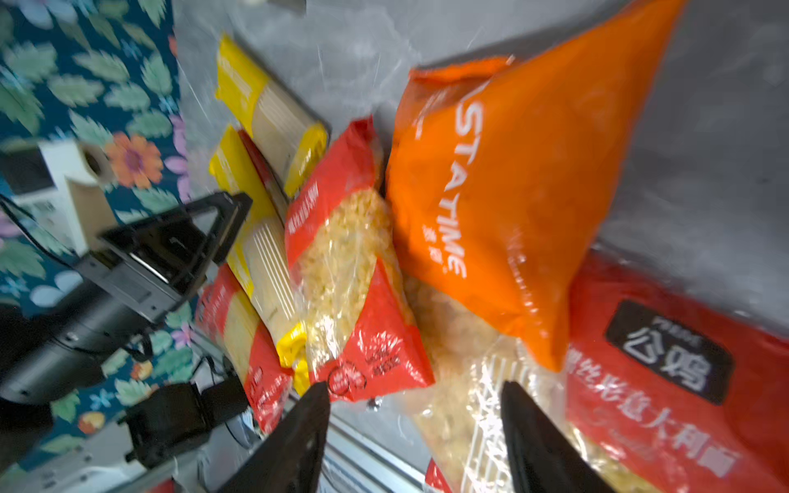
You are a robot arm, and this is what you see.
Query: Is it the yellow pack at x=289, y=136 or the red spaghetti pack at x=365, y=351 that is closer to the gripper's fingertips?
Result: The red spaghetti pack.
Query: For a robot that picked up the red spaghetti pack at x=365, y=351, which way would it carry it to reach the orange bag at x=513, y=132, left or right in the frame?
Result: Right.
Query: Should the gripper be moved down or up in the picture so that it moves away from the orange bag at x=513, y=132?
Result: Down.
